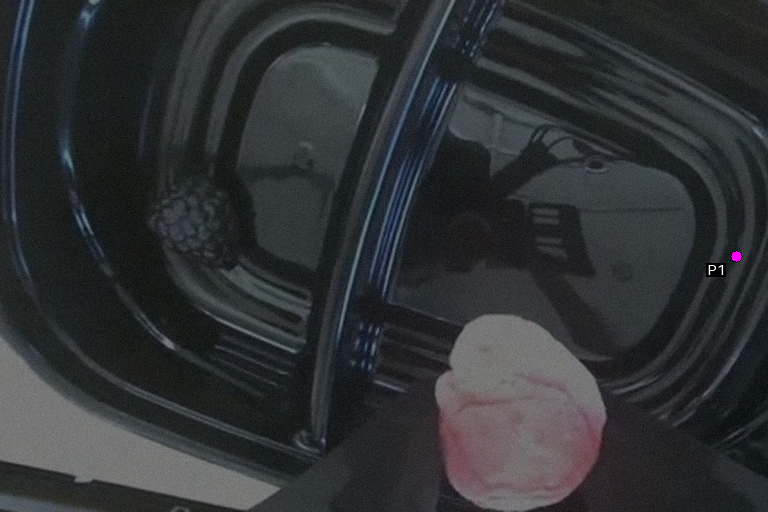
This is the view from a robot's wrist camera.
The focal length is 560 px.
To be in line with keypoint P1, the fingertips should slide 7 cm to the right.
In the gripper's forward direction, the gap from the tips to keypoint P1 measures 7 cm.
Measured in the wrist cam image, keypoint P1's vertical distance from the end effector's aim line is 1 cm up.
